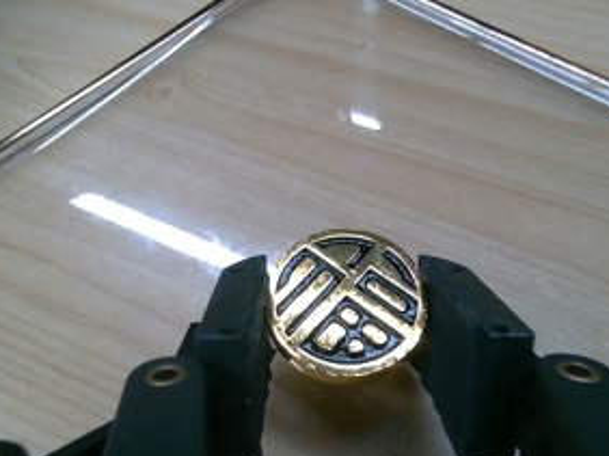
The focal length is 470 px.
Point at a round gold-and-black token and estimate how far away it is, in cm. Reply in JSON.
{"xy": [346, 301], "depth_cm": 8.7}
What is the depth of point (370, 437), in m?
0.109
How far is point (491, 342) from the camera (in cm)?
6.8
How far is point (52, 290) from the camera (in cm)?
13.1
